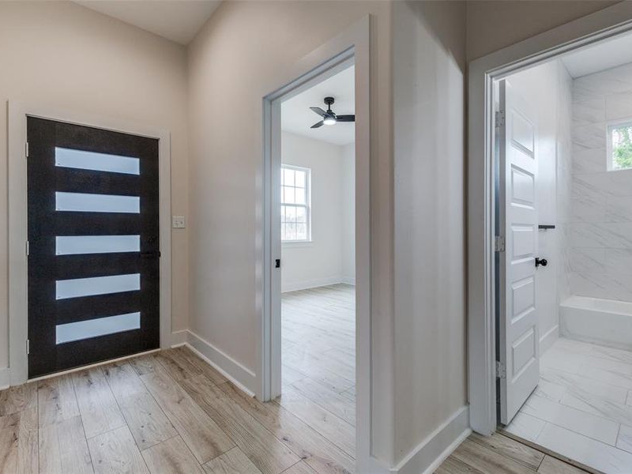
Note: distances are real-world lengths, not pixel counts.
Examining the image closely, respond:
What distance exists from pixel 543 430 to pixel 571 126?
3909mm

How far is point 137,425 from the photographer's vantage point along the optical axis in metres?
1.81

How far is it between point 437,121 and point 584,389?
2.33m

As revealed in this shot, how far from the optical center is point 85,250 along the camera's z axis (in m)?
2.59

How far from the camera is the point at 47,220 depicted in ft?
8.01

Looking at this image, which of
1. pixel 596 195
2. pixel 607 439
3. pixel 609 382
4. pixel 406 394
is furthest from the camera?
pixel 596 195

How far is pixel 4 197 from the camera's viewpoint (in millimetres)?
2289

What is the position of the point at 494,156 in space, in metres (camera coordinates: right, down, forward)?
(1.07, -0.48, 1.75)

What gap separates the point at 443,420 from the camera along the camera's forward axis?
157 cm

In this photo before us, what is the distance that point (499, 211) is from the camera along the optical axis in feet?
5.77

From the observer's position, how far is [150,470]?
1466 millimetres

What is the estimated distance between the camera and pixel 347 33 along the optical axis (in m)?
1.43

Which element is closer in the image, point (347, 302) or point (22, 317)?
point (22, 317)

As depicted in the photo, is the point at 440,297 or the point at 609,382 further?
the point at 609,382

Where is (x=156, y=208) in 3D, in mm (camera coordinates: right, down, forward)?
(-1525, -271, 2936)

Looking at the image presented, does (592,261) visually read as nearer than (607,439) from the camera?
No

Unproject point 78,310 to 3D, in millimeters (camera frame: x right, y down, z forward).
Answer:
(-1975, 616, 2569)

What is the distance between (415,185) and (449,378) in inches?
42.4

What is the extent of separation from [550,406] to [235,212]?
262 cm

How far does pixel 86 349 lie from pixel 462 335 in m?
2.96

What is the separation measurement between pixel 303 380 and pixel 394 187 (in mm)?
1777

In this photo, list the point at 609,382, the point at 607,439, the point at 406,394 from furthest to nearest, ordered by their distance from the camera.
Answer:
the point at 609,382 > the point at 607,439 > the point at 406,394

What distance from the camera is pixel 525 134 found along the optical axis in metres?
2.09
